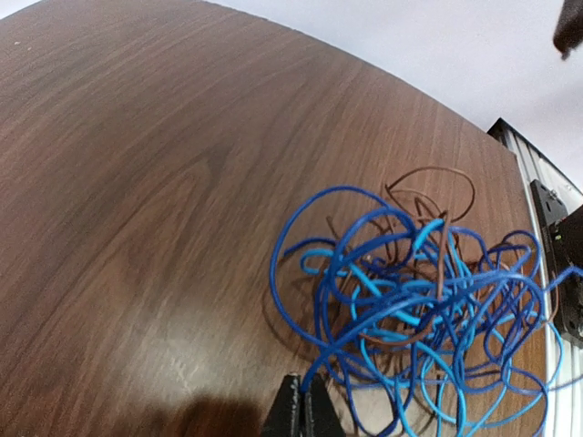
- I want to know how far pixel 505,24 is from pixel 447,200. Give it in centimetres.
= 27.6
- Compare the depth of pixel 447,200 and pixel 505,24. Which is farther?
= pixel 505,24
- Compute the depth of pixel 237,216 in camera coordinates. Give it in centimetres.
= 15.7
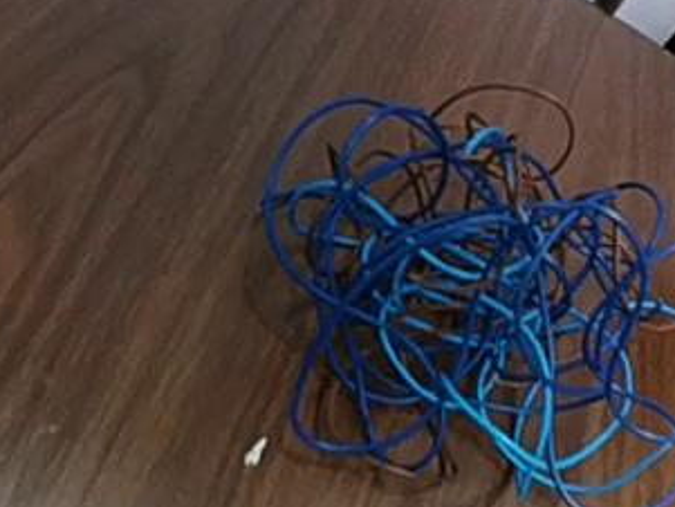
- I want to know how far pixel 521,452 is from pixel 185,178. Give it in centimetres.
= 13.8
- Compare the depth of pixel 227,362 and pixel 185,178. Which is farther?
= pixel 185,178
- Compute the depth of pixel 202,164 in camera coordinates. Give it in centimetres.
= 25.0
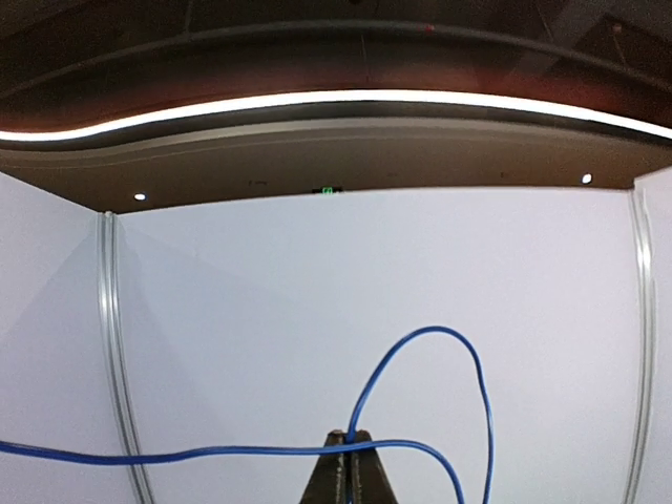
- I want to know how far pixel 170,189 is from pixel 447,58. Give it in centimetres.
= 305.6
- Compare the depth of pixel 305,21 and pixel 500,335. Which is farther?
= pixel 305,21
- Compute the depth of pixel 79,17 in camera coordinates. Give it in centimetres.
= 158.7
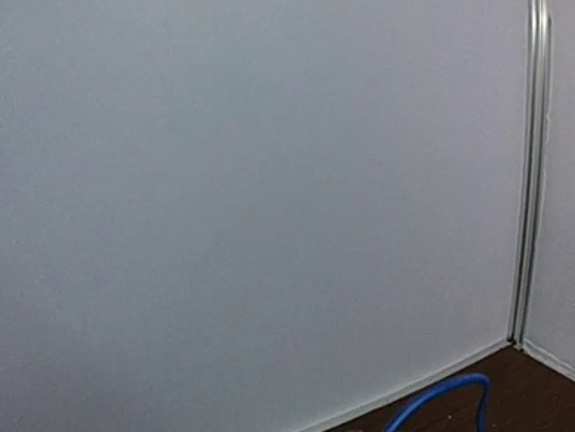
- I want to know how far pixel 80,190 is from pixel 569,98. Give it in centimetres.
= 84.9
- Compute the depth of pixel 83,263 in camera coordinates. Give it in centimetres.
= 62.0
